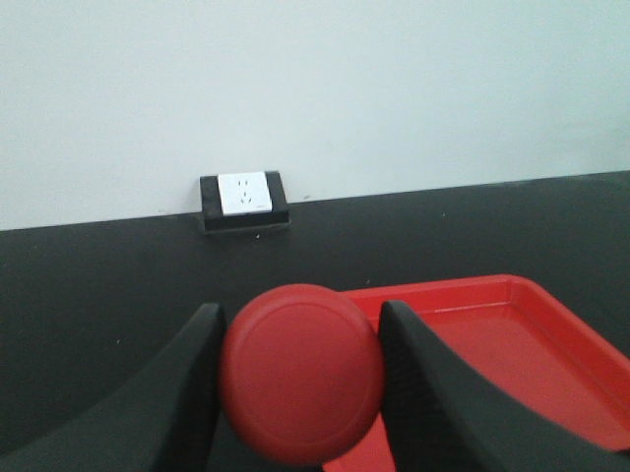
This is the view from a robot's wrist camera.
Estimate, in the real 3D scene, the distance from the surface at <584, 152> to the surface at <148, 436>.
approx. 47.8in

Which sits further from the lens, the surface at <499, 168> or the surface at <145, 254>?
the surface at <499, 168>

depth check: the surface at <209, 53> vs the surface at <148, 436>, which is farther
the surface at <209, 53>

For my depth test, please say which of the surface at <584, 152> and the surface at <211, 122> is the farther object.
the surface at <584, 152>

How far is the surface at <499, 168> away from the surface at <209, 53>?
approx. 25.4in

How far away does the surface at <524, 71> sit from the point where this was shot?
approx. 37.9in

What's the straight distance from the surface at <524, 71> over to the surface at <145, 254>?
approx. 31.0in

